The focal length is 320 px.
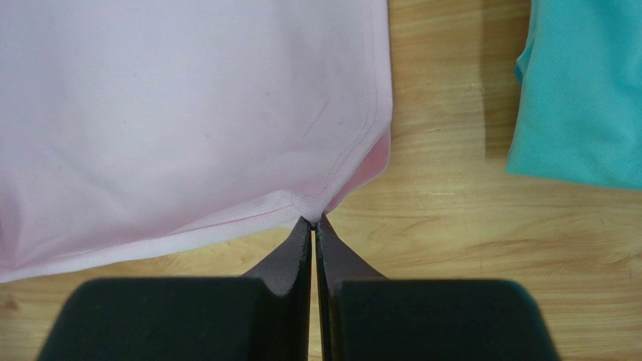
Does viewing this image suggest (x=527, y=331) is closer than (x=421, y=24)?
Yes

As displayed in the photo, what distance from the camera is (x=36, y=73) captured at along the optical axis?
0.277 metres

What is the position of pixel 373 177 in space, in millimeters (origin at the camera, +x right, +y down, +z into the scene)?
(41, -2, 236)

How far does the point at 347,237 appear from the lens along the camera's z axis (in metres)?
0.250

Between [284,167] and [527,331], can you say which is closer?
[527,331]

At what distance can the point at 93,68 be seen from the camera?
26.5cm

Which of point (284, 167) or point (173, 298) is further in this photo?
point (284, 167)

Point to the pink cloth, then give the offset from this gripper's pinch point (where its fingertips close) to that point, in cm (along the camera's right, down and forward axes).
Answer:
[173,113], offset (-11.4, -7.0, 10.9)

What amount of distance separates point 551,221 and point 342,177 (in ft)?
0.476

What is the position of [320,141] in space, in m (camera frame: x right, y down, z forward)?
(0.003, -0.028, 0.237)

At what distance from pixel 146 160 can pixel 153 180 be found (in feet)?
0.060

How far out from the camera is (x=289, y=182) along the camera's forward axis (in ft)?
0.812

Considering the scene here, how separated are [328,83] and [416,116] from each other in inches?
2.57

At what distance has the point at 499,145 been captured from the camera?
0.215 m

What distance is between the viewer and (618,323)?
0.730ft

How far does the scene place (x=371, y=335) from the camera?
0.030 meters

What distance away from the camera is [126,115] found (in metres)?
0.268

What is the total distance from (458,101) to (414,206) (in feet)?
0.257
